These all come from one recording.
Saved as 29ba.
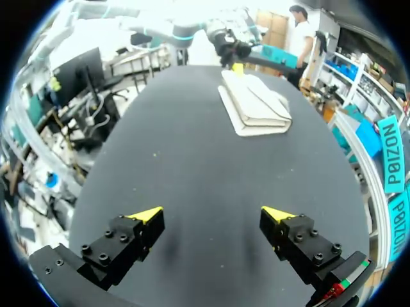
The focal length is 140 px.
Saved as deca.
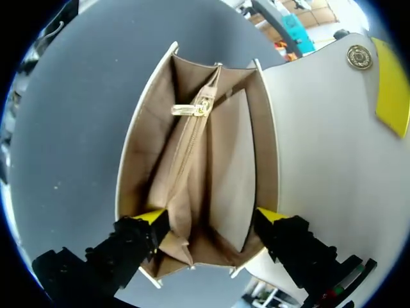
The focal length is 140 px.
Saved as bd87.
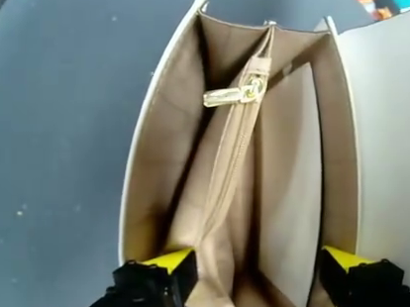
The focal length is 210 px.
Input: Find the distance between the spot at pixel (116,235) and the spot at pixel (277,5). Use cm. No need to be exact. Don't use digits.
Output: Thirty-three centimetres.
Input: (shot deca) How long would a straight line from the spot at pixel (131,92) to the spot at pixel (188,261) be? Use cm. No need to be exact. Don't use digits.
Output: Twenty centimetres.
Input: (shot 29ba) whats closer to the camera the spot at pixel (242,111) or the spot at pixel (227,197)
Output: The spot at pixel (227,197).
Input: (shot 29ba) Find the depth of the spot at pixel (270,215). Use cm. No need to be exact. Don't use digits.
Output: Nine centimetres.
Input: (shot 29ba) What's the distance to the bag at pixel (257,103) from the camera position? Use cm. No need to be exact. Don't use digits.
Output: Twenty-six centimetres.
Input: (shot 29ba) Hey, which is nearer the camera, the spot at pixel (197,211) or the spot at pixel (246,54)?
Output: The spot at pixel (197,211).
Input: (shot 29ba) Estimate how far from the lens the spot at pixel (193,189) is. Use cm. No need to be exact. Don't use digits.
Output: Twenty centimetres.
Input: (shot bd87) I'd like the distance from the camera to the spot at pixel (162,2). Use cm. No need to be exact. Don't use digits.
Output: Eighteen centimetres.
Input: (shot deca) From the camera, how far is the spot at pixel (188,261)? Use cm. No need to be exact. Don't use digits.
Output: Nine centimetres.
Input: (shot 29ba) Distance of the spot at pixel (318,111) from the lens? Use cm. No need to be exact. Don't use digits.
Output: One hundred seventy-two centimetres.
